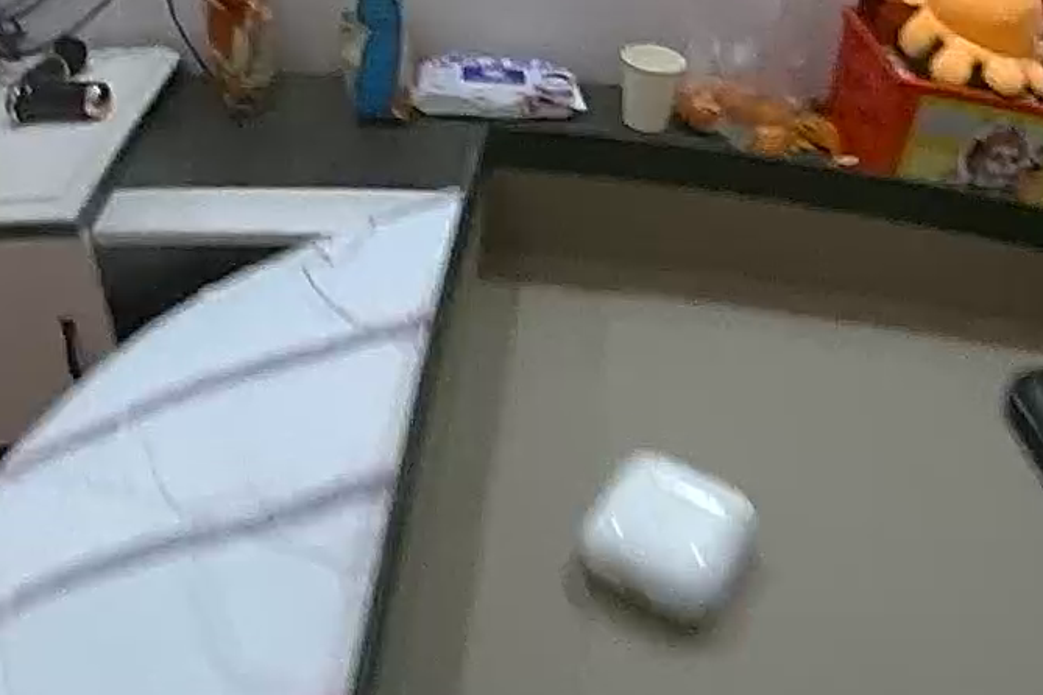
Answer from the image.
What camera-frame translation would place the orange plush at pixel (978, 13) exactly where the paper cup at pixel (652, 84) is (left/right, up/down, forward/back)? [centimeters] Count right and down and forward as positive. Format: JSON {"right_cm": -34.8, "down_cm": 6.0, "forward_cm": 16.0}
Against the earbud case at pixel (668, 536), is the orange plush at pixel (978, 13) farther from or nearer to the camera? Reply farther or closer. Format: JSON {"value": "farther"}
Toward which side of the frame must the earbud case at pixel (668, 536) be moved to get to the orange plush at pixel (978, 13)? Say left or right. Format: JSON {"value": "right"}
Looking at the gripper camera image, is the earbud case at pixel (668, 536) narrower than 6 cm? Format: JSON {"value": true}
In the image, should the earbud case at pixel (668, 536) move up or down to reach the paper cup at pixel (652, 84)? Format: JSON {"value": "up"}
